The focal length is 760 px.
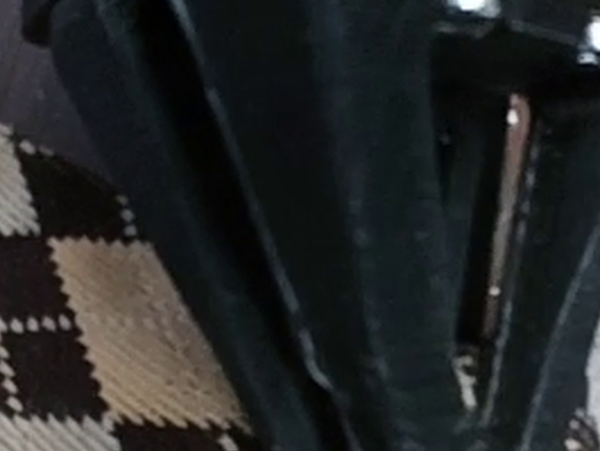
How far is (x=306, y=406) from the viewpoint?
8.4 centimetres

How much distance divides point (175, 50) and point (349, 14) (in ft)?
0.121

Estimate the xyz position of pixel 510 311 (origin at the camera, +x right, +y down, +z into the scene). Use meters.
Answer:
(0.022, 0.009, 0.079)

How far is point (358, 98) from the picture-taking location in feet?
0.175

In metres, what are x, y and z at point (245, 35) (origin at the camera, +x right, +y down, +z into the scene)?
(-0.004, -0.015, 0.058)

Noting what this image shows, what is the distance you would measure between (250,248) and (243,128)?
2.3 cm

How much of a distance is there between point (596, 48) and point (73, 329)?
8.5cm

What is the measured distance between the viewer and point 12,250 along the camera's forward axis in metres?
0.123

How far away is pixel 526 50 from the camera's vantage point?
6.5 cm

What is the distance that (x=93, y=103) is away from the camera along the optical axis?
8.9 centimetres

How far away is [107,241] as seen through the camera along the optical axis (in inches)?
4.80

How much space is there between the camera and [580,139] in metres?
0.079

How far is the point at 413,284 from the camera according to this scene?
0.197 ft

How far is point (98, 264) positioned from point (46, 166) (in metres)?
0.023

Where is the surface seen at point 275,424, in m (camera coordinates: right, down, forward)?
(-0.003, 0.022, 0.084)

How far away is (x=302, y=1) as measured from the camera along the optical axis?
5.2cm

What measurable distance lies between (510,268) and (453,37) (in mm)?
32
